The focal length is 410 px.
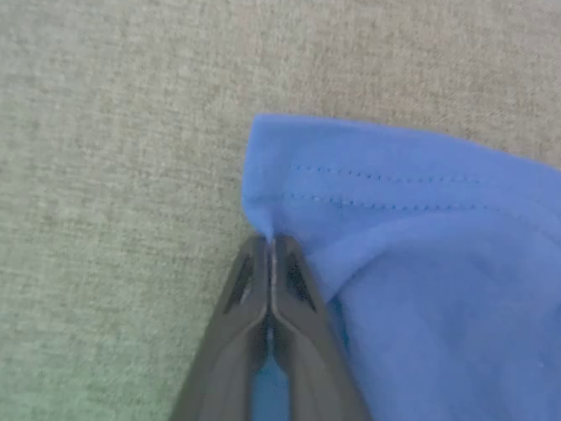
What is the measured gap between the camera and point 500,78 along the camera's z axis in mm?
129

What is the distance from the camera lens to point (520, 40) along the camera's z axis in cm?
13.4

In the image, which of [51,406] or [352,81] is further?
[352,81]

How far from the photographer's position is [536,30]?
5.33 inches

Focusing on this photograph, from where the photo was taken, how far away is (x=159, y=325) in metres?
0.103

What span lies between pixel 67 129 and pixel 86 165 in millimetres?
11

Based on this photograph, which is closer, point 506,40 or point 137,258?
point 137,258

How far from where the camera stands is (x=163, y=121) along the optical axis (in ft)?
0.364

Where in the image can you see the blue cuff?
[448, 257]

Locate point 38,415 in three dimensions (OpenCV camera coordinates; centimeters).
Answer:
(-5.7, 4.9, 9.7)

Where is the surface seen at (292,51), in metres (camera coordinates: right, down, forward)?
(0.003, -0.046, 0.121)

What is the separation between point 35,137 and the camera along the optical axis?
4.17 inches

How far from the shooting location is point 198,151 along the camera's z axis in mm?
111

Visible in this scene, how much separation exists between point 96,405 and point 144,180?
2.21 inches

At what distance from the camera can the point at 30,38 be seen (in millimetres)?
110

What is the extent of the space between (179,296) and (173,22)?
7.5 centimetres
